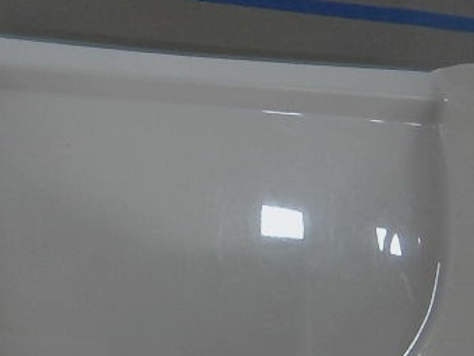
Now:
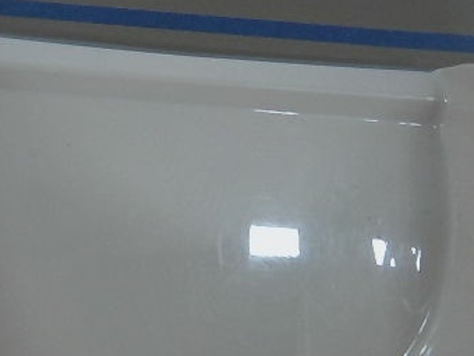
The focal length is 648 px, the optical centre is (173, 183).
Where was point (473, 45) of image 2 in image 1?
[426, 20]
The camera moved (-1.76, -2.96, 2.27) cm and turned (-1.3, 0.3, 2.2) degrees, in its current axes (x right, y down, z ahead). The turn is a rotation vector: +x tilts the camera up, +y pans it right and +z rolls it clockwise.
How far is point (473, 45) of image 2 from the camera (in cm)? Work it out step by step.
Match in image 1: (426, 20)
Lens distortion: small
With the camera's turn undone = (426, 20) rotated by (1.3, -0.3, -2.2) degrees = (417, -5)
Parallax in x = 417 - 473 = -56 px
Pixels from centre = 417 - 173 = 244 px
Depth = (focal length * move right - pixels from centre * move ahead) / parallax = (648 * (-1.76) - 244 * 2.27) / (-56) = (-1140.48 - 553.88) / (-56) = -1694.36 / (-56) = 30.3 cm
